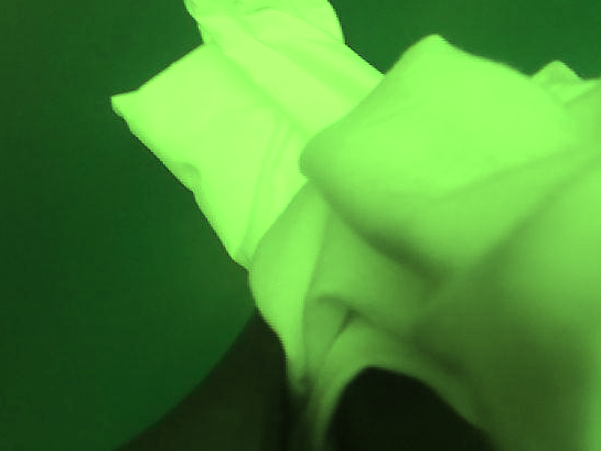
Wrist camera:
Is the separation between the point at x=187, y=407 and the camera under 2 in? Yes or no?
No.
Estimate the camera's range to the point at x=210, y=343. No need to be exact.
About 13 in.
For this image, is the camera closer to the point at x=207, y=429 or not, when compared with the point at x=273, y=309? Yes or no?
Yes.
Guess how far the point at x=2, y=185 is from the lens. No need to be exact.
About 17 in.
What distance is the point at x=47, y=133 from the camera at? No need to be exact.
About 17 in.
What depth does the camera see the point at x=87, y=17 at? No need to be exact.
About 17 in.
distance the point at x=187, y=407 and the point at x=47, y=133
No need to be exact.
About 16 in.
